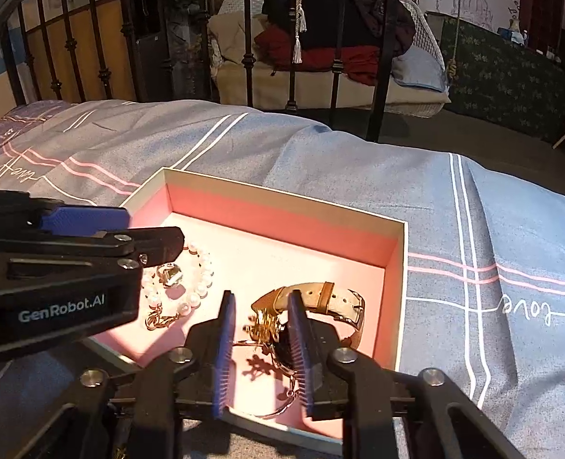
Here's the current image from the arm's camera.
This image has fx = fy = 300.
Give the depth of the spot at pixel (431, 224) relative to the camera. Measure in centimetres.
25.7 cm.
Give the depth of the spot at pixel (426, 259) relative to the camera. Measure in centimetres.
22.8 cm.
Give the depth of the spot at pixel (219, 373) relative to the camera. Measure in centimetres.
7.2 cm.
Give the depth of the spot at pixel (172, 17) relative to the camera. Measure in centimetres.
156.5 cm.
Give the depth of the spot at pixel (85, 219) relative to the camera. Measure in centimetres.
13.1 cm.
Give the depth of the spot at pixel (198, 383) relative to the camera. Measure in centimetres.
6.6 cm.
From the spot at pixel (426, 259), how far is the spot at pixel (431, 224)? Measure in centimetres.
4.5 cm.
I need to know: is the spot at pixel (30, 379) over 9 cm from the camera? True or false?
True.
